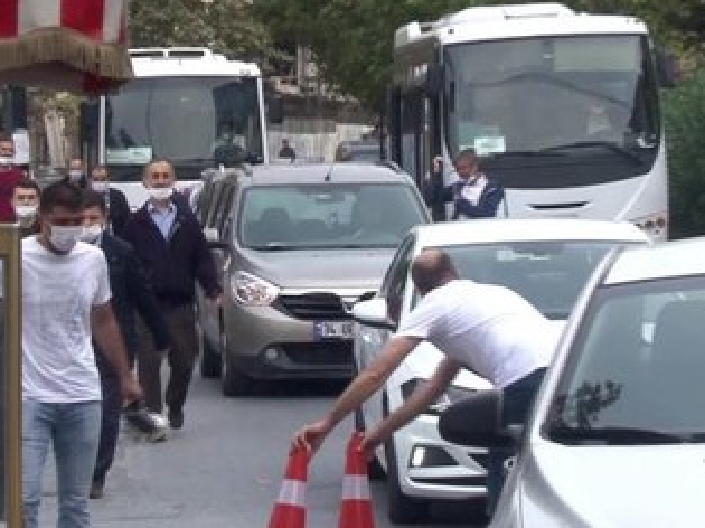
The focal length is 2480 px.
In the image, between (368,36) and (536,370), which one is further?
(368,36)

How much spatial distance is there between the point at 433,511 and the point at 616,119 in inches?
575

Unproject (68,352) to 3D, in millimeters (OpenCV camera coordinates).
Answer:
(-1217, 378, 10645)

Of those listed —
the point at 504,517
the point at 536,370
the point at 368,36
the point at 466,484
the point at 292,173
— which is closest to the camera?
the point at 504,517

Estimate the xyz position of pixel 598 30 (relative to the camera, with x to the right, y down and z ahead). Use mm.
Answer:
(2813, -2673, 28271)

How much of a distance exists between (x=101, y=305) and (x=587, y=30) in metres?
17.6

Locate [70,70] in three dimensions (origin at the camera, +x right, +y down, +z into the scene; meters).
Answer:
(-0.82, -0.57, 7.25)

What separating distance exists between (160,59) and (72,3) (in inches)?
1090

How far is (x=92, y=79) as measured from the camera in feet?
24.6

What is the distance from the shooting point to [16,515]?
6.80 m

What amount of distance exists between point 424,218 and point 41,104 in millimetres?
24359

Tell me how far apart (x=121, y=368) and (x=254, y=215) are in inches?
390

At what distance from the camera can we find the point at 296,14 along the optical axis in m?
57.3

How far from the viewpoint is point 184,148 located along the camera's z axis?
1347 inches

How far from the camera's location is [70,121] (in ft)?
160

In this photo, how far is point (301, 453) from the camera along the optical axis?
405 inches

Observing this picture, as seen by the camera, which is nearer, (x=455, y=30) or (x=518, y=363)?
(x=518, y=363)

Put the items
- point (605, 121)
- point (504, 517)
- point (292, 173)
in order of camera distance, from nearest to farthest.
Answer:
point (504, 517), point (292, 173), point (605, 121)

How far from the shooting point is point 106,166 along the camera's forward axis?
33330 mm

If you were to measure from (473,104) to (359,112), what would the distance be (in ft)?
156

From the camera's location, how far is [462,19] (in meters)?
29.5

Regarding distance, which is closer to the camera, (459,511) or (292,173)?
(459,511)

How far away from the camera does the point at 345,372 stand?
820 inches
